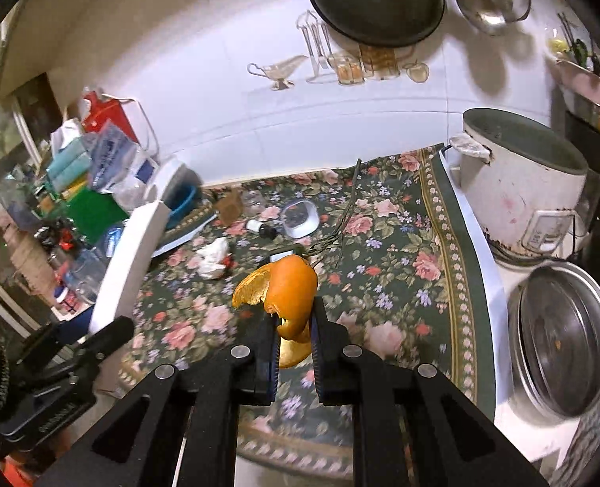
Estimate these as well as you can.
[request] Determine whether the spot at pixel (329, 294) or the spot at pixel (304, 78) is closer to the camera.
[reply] the spot at pixel (329, 294)
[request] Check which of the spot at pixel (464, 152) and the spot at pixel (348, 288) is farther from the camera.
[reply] the spot at pixel (348, 288)
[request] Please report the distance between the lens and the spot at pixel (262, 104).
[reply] 46 cm
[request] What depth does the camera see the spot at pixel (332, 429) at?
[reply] 21 cm
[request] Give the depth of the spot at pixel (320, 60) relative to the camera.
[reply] 36 cm
